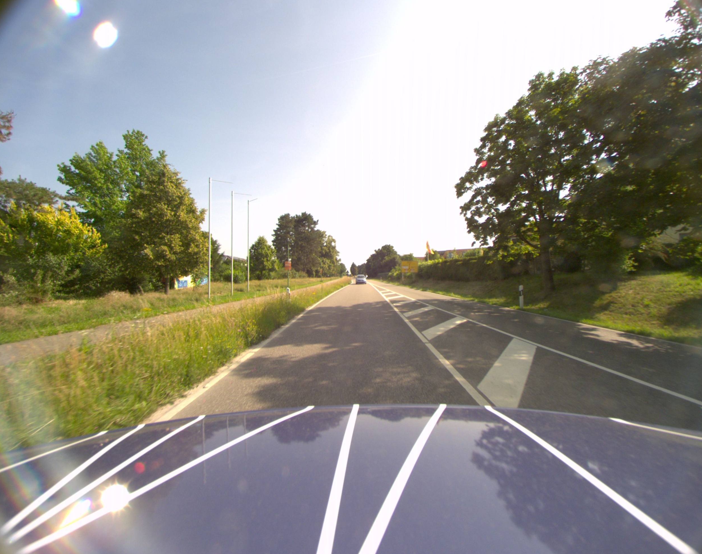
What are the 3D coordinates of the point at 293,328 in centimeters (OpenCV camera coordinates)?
(-186, 168, 836)

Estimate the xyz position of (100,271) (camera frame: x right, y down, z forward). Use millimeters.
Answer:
(-16117, -369, 16932)

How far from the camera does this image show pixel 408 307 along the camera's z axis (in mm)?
12552

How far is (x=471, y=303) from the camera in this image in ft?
47.6

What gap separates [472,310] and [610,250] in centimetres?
652

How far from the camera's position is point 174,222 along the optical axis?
52.2ft

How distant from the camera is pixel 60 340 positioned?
6.77 metres

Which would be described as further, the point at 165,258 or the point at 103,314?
the point at 165,258

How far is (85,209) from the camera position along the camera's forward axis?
81.6 ft

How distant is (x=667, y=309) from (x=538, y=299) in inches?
188

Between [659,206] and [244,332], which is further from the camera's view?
[659,206]

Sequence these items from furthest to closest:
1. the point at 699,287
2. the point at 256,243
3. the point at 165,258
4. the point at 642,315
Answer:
the point at 256,243 → the point at 165,258 → the point at 699,287 → the point at 642,315

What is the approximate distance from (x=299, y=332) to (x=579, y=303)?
11419 mm

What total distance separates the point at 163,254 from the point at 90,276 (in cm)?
541

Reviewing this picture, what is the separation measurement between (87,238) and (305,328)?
19781 millimetres

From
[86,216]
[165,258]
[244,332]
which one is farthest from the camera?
[86,216]

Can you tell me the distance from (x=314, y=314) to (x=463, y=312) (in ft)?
21.0

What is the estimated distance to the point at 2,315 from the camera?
724 cm

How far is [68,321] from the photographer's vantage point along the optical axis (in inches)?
329

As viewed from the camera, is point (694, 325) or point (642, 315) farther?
point (642, 315)

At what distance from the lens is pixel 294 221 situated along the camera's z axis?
7830cm

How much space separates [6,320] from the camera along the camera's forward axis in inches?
286

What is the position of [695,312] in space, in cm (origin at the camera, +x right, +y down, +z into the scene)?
(1024, 106, 740)
